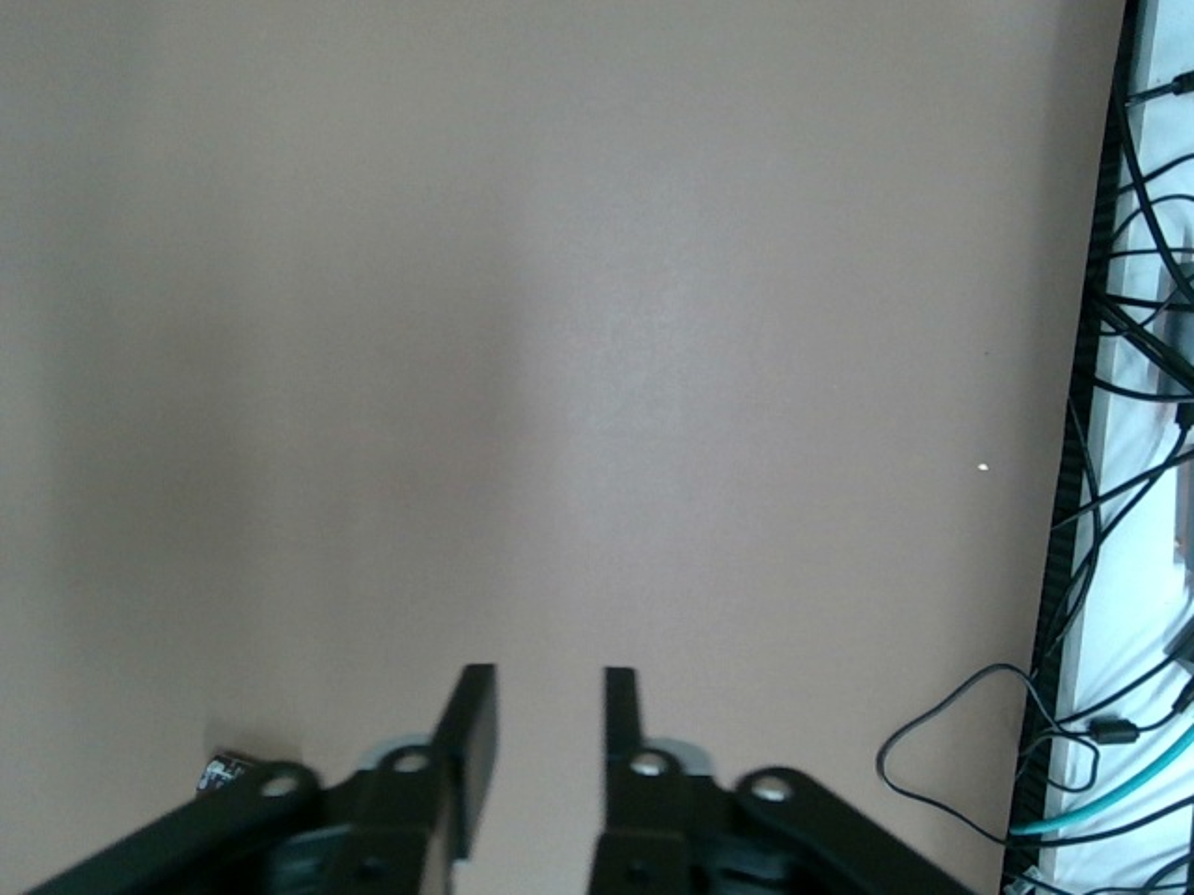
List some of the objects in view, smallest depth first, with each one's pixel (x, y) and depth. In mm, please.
1. black cable: [1081, 582], 529 mm
2. small black object: [1109, 731], 539 mm
3. teal cable: [1159, 765], 544 mm

